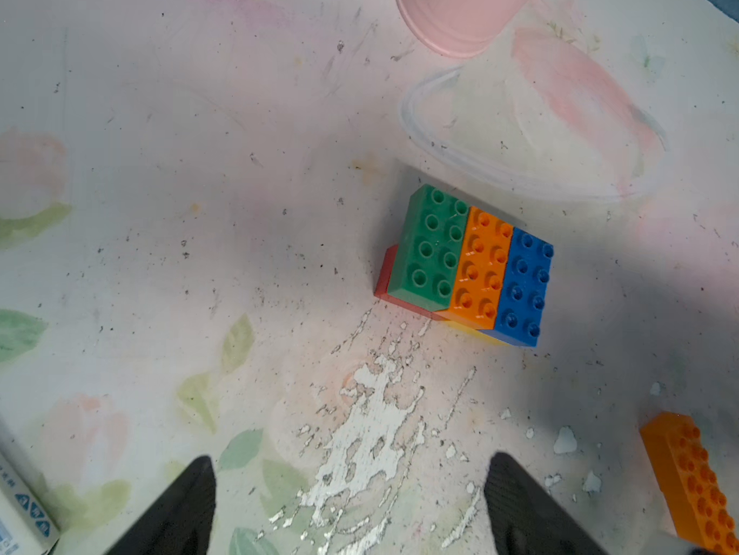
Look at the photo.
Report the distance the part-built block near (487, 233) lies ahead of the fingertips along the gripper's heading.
14.4 centimetres ahead.
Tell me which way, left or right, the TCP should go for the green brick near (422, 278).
I'd say right.
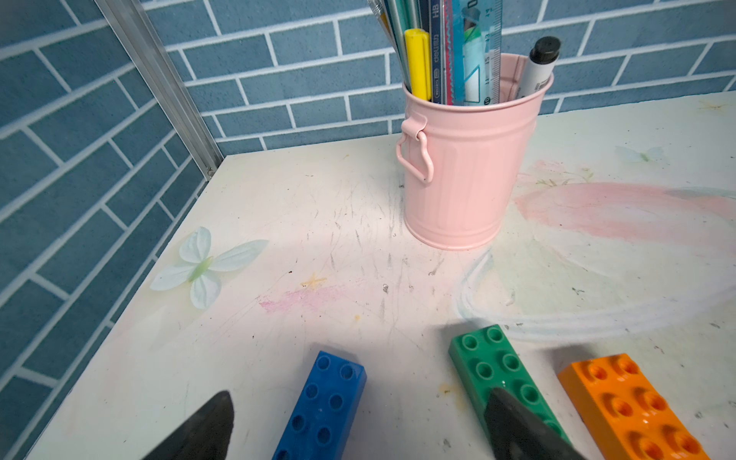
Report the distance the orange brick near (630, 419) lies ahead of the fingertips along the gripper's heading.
1.5 centimetres ahead.
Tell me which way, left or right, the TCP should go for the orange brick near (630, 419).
I'd say right.
